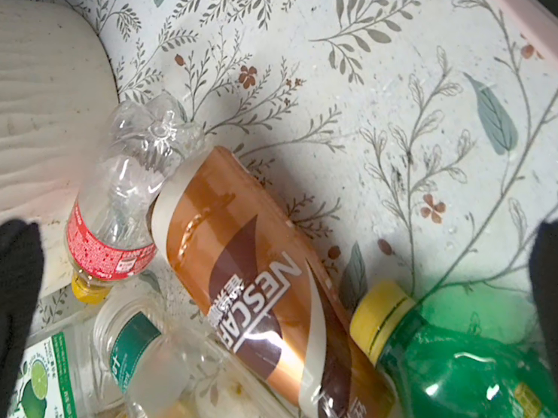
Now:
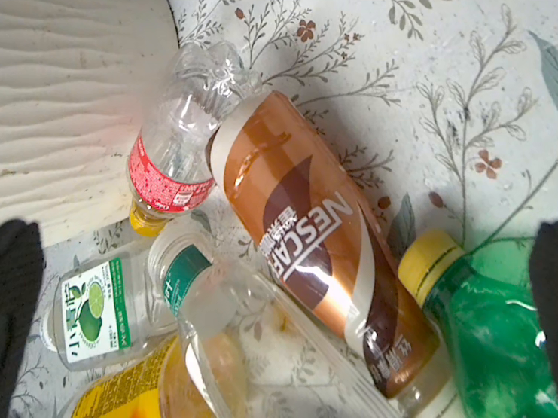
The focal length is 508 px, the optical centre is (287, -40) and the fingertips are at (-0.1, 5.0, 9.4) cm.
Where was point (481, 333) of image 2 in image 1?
[433, 389]
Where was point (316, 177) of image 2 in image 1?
[262, 238]
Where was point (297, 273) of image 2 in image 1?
[248, 342]
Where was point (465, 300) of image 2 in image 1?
[417, 352]
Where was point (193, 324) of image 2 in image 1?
[142, 406]
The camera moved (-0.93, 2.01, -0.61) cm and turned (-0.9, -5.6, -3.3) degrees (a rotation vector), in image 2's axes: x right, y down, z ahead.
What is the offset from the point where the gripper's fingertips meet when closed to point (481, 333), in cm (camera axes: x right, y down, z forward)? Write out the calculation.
In image 1: (433, 389)
Lens distortion: small
Without the rotation = (433, 389) rotated by (0.9, 5.6, 3.3) degrees = (460, 398)
Parallax in y = 398 - 333 = 65 px
Pixels from centre = 398 - (-40) = 438 px
Depth = (focal length * move down - pixels from centre * move ahead) / parallax = (508 * 2.01 - 438 * (-0.61)) / 65 = (1021.08 - (-267.18)) / 65 = 1288.26 / 65 = 19.8 cm
Right of the camera ≈ 7.6 cm
Down from the camera ≈ 13.7 cm
From the fingertips = (right, down, depth) - fingertips = (7.6, 13.7, 19.8) - (-0.1, 5.0, 9.4) = (7.7, 8.7, 10.4) cm
Would the fingertips close on that exact spot? no
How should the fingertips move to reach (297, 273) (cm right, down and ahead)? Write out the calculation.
In image 1: (248, 342)
Lens distortion: small
Without the rotation = (248, 342) rotated by (0.9, 5.6, 3.3) degrees = (277, 326)
Parallax in y = 326 - 273 = 53 px
Pixels from centre = 326 - (-40) = 366 px
Depth = (focal length * move down - pixels from centre * move ahead) / parallax = (508 * 2.01 - 366 * (-0.61)) / 53 = (1021.08 - (-223.26)) / 53 = 1244.34 / 53 = 23.5 cm
Right of the camera ≈ 0.5 cm
Down from the camera ≈ 13.6 cm
From the fingertips = (right, down, depth) - fingertips = (0.5, 13.6, 23.5) - (-0.1, 5.0, 9.4) = (0.6, 8.6, 14.1) cm
Would the fingertips close on that exact spot? no
